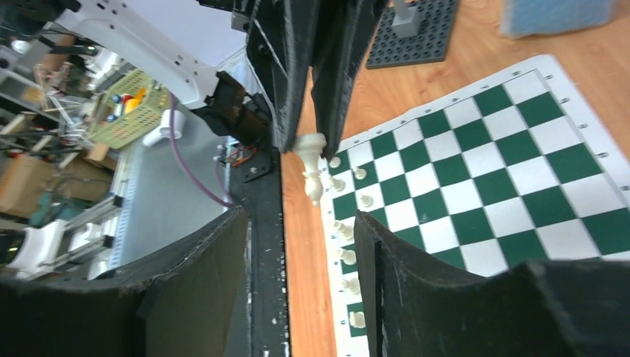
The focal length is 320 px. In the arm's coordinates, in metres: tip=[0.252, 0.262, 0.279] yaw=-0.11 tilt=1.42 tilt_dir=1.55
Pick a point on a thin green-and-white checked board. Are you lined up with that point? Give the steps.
Thin green-and-white checked board: pixel (495, 184)
Spot straight below the gripper: (433, 295)
Gap right in the image ≈ 0.090 m
Gap up in the image ≈ 0.111 m
Image right, in the arm's axes = (cos(yaw), sin(yaw)) = (cos(-0.11), sin(-0.11)) = (0.994, -0.110)
Image up, in the arm's axes = (-sin(yaw), cos(yaw)) = (0.110, 0.994)
Move = gap right · image right + gap up · image up = 0.090 · (0.994, -0.110) + 0.111 · (0.110, 0.994) = (0.102, 0.100) m
Goal = tip + move = (0.252, 0.262) + (0.102, 0.100) = (0.354, 0.362) m
Distance to move = √(0.102² + 0.100²) = 0.143 m
Lined up (within 0.02 m)? 0.143 ≥ 0.02, so no
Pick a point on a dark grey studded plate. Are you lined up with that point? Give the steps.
Dark grey studded plate: pixel (420, 48)
Spot straight below the gripper: (433, 295)
Gap right in the image ≈ 0.051 m (measured parallel to the ground, though from here the point appears left of the landing spot)
Gap up in the image ≈ 0.351 m
Image right, in the arm's axes = (cos(yaw), sin(yaw)) = (cos(-0.11), sin(-0.11)) = (0.994, -0.110)
Image up, in the arm's axes = (-sin(yaw), cos(yaw)) = (0.110, 0.994)
Move = gap right · image right + gap up · image up = 0.051 · (0.994, -0.110) + 0.351 · (0.110, 0.994) = (0.089, 0.343) m
Goal = tip + move = (0.252, 0.262) + (0.089, 0.343) = (0.341, 0.605) m
Distance to move = √(0.089² + 0.343²) = 0.354 m
Lined up (within 0.02 m)? 0.354 ≥ 0.02, so no
